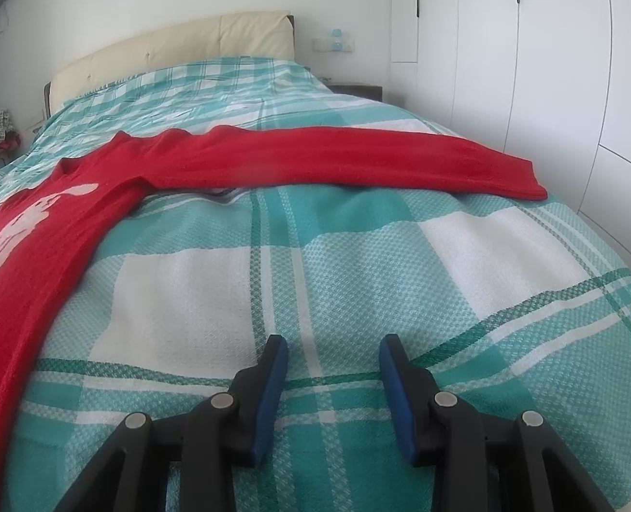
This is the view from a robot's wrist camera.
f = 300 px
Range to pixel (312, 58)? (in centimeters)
Somewhere near 153.4 centimeters.

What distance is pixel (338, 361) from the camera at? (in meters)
Approximately 0.101 meters.

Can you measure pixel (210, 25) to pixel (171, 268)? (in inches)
Just about 67.6 inches.

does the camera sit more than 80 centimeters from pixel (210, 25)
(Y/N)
Y.

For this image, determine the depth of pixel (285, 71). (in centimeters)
Around 117.1 centimeters.

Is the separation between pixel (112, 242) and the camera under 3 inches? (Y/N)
N.

